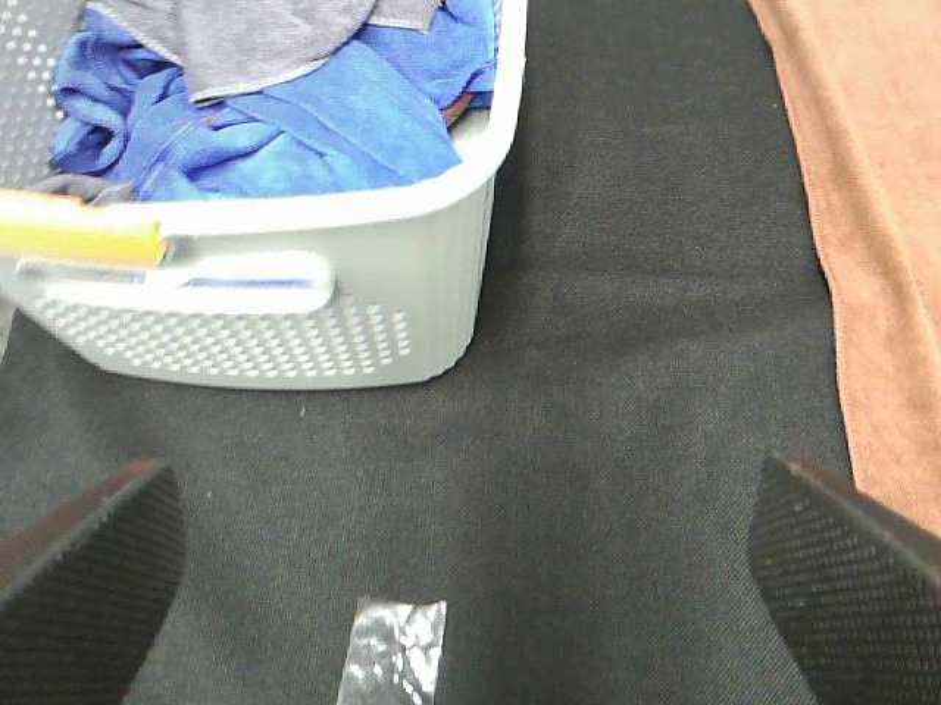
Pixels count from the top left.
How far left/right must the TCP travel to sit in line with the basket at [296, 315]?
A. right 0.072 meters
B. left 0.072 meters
B. left 0.072 meters
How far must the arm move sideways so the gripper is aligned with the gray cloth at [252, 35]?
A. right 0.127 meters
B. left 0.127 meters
B. left 0.127 meters
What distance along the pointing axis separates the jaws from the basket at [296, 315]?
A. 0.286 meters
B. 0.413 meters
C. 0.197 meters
C. 0.197 meters
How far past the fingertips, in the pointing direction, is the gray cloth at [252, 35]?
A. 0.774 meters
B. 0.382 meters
B. 0.382 meters
